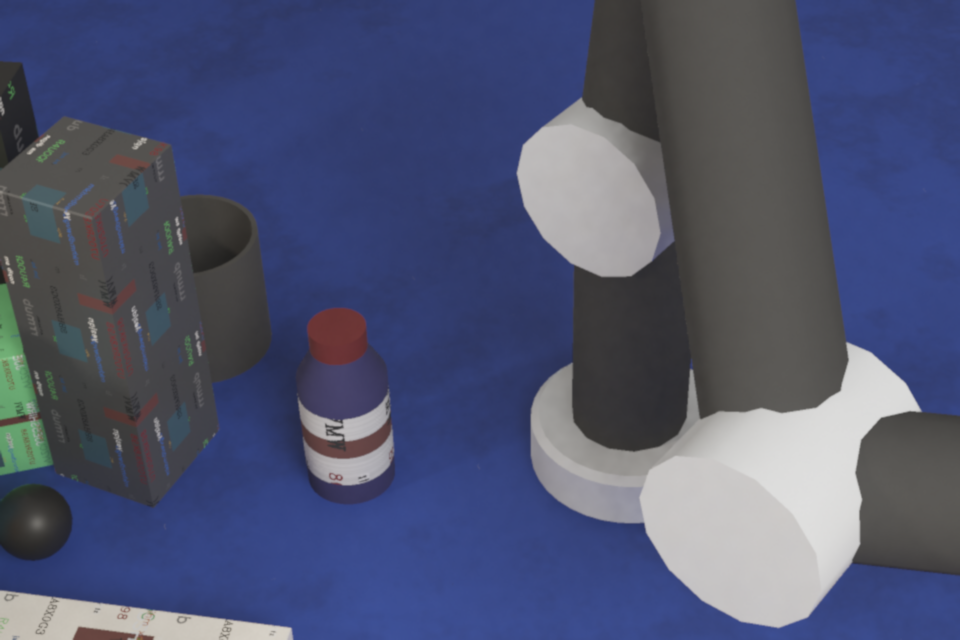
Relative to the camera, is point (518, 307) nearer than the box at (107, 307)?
No.
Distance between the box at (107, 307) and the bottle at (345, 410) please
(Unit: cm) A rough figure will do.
Close to 13 cm.
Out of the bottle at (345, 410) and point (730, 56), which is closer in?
Point (730, 56) is closer to the camera.
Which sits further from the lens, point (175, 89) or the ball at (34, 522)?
Point (175, 89) is deeper.
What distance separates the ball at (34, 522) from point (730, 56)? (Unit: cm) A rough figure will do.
roughly 44 cm
